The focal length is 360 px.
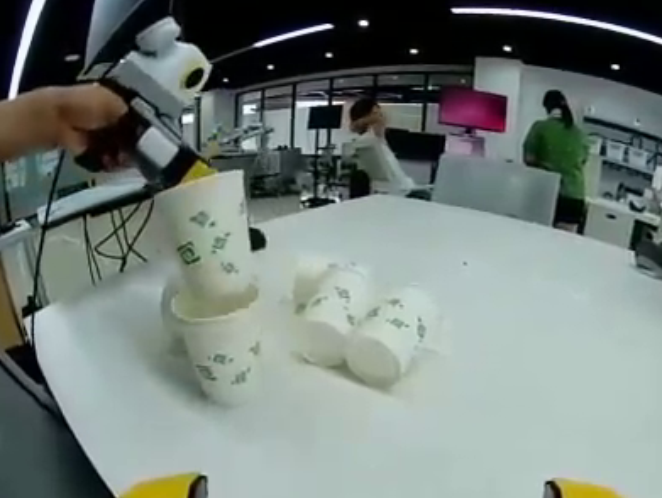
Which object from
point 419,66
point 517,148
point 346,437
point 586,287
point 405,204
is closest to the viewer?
point 346,437

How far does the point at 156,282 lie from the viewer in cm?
53.6

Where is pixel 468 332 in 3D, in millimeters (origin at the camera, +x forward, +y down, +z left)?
(379, 94, -157)

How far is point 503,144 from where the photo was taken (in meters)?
4.537

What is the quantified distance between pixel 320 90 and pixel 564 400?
6019 mm

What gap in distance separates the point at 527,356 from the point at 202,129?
625.5cm

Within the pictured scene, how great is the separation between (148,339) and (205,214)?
23.1 cm

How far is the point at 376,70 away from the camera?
5.344 m

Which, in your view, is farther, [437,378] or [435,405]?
[437,378]

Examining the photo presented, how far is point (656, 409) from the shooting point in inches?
8.61

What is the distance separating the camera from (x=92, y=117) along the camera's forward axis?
9.68 inches

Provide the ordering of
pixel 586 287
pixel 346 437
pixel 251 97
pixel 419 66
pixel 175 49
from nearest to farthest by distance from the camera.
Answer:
1. pixel 346 437
2. pixel 175 49
3. pixel 586 287
4. pixel 419 66
5. pixel 251 97

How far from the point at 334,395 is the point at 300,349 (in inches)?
3.11

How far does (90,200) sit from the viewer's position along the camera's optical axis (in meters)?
0.523

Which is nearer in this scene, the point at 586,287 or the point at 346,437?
the point at 346,437

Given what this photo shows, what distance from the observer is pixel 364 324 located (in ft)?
0.968

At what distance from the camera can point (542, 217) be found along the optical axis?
1.011m

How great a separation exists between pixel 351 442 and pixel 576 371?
0.254m

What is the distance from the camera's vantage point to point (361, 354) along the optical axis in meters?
0.289

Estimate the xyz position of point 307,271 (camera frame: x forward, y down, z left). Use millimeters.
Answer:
(407, 26, 27)

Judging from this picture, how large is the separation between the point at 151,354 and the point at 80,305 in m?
0.237

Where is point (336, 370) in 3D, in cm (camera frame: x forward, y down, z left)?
(31.9, 11.2, -0.4)

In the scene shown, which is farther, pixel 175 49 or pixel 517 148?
pixel 517 148
